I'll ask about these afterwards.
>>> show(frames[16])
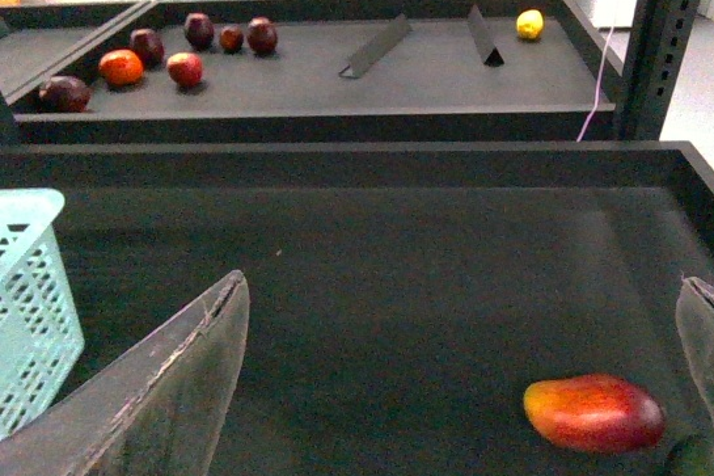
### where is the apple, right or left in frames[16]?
left

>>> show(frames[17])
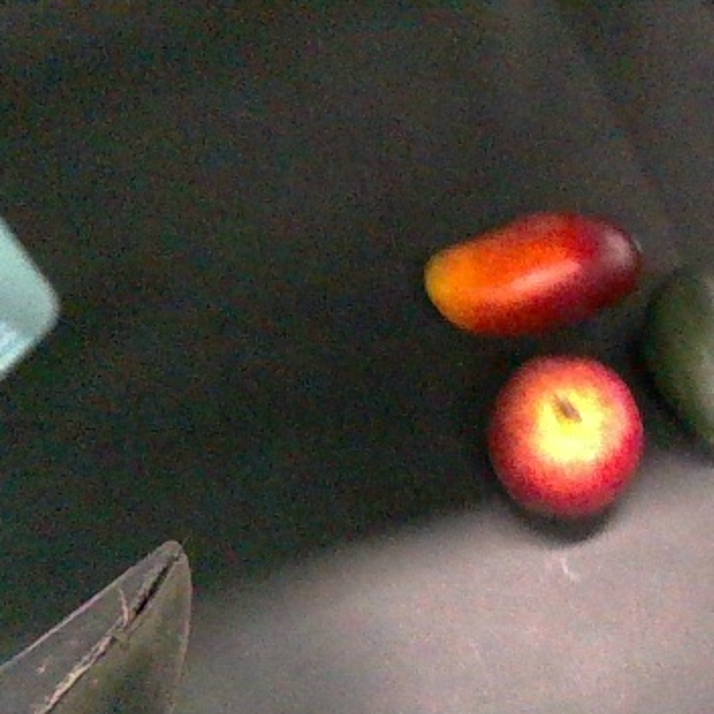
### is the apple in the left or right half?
right

